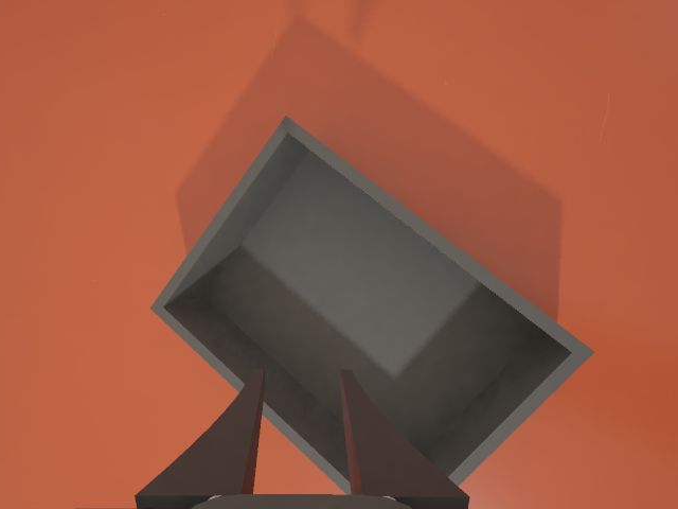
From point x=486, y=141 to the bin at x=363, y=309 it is 0.119 meters.
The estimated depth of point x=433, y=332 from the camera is 0.251 meters.
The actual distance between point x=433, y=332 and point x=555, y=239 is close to 0.083 meters.
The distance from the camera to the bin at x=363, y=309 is 0.258 meters.
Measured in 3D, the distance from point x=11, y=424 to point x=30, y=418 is 0.021 meters.
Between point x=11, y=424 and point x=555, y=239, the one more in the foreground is point x=555, y=239.
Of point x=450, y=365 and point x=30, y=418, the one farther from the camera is point x=30, y=418.
